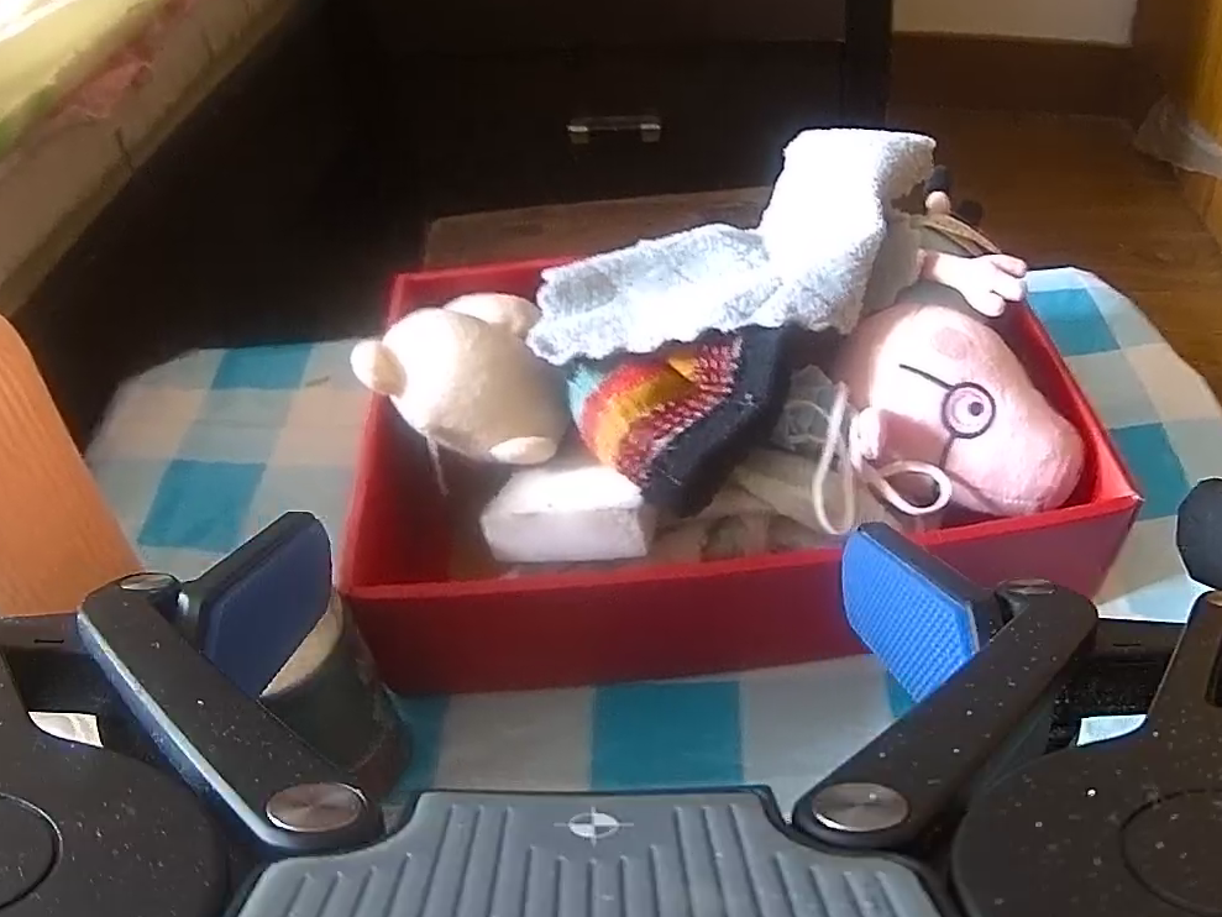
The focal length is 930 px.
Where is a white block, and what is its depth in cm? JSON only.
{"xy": [565, 520], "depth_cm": 32.4}
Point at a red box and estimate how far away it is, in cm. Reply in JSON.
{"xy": [719, 613], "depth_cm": 30.5}
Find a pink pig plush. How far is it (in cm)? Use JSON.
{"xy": [979, 415], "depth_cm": 31.8}
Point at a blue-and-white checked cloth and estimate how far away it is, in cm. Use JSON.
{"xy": [670, 737], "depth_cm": 31.5}
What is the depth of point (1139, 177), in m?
1.078
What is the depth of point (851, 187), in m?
0.370
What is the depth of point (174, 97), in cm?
62.1
